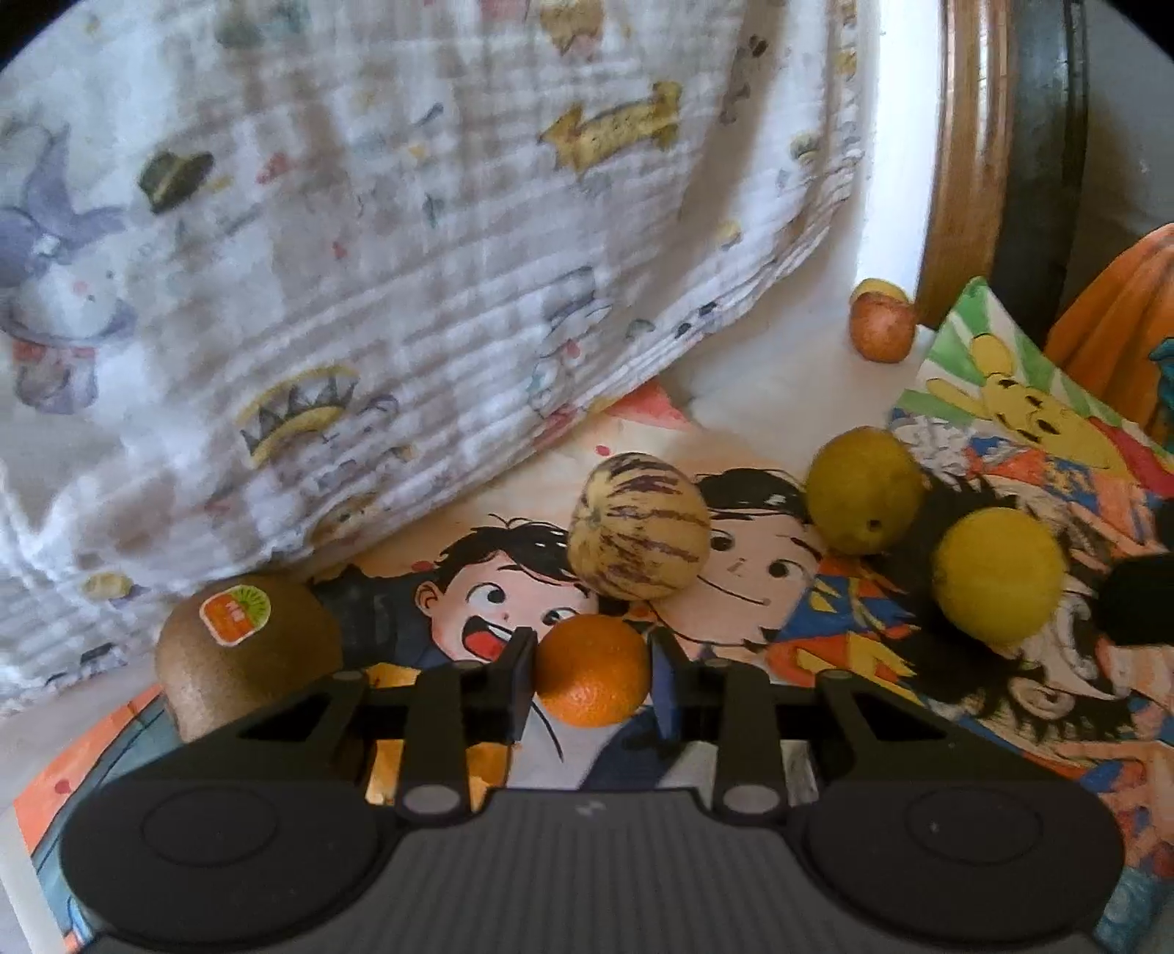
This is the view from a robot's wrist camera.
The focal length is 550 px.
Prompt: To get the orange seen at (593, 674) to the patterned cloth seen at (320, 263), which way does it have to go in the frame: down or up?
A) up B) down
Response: A

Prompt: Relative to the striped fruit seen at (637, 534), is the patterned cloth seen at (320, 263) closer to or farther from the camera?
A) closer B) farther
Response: A

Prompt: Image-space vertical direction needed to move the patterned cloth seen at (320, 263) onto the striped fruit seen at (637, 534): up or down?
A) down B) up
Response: A

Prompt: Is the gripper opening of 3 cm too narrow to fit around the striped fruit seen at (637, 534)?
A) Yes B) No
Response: A

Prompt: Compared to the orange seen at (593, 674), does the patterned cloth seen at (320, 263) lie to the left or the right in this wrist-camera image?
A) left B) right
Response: A

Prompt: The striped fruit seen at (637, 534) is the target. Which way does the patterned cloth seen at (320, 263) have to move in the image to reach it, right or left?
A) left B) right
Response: B

